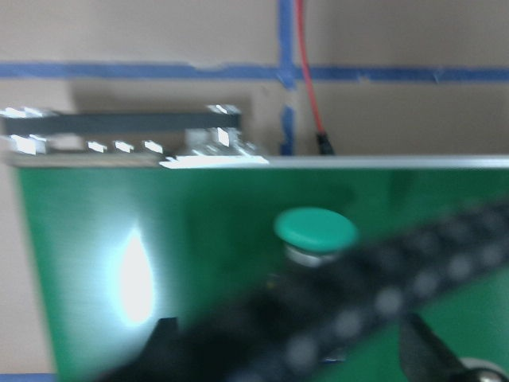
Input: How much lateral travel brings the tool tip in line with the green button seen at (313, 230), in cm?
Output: The left-right offset of the green button seen at (313, 230) with respect to the end effector is 1.6 centimetres right.
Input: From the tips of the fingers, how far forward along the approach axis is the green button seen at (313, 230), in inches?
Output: Along where the gripper points, the separation between its tips and the green button seen at (313, 230) is 1.1 inches.
